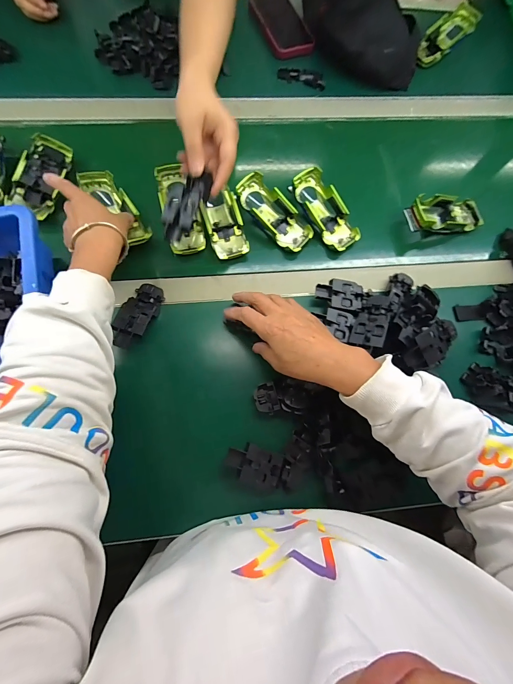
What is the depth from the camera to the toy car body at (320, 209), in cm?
47.2
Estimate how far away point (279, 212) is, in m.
0.452
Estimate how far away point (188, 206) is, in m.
0.359
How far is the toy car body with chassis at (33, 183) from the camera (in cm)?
45.0
